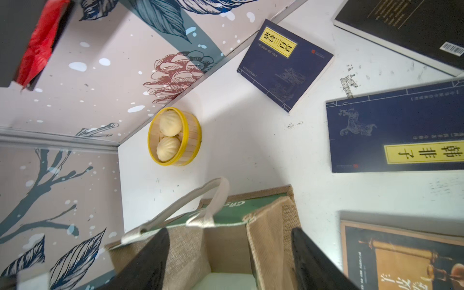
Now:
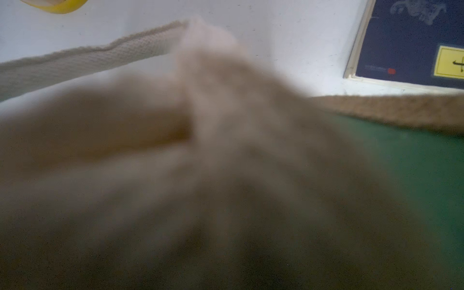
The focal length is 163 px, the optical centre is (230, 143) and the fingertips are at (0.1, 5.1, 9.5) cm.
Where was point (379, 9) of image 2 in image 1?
[332, 135]
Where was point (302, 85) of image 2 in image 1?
[306, 181]
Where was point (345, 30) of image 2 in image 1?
[321, 145]
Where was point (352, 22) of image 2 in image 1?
[323, 141]
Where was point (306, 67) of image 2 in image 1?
[305, 170]
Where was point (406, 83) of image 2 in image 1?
[370, 172]
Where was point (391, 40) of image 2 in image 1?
[348, 149]
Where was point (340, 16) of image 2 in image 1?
[315, 140]
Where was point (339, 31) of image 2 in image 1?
[317, 147]
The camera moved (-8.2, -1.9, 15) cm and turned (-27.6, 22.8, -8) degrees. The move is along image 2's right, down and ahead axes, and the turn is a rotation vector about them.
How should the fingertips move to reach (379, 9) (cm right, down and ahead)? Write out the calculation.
In image 1: (332, 135)
Lens distortion: small
Corrected for the turn = (332, 135) rotated by (27.6, -22.8, 8) degrees = (268, 66)
Disparity in x = 268 - 379 = -111 px
Pixels from centre = 268 - 230 = 38 px
Depth = (focal length · move right - pixels from centre · move ahead) / disparity = (163 · (-8.2) - 38 · 15) / (-111) = (-1336.6 - 570) / (-111) = -1906.6 / (-111) = 17.2 cm
Right of the camera ≈ 15.8 cm
Down from the camera ≈ -13.2 cm
Offset = (right, down, depth) - fingertips = (15.8, -13.2, 17.2) - (0.1, 5.1, 9.5) = (15.7, -18.3, 7.7) cm
Is that point where the fingertips would close? no
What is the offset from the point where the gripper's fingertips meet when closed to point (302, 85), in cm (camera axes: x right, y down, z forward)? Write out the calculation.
In image 1: (306, 181)
Lens distortion: small
Corrected for the turn = (306, 181) rotated by (27.6, -22.8, 8) degrees = (235, 105)
Disparity in x = 235 - 302 = -67 px
Pixels from centre = 235 - 230 = 5 px
Depth = (focal length · move right - pixels from centre · move ahead) / disparity = (163 · (-8.2) - 5 · 15) / (-67) = (-1336.6 - 75) / (-67) = -1411.6 / (-67) = 21.1 cm
Right of the camera ≈ 9.4 cm
Down from the camera ≈ -7.0 cm
Offset = (right, down, depth) - fingertips = (9.4, -7.0, 21.1) - (0.1, 5.1, 9.5) = (9.3, -12.1, 11.6) cm
Is that point where the fingertips would close? no
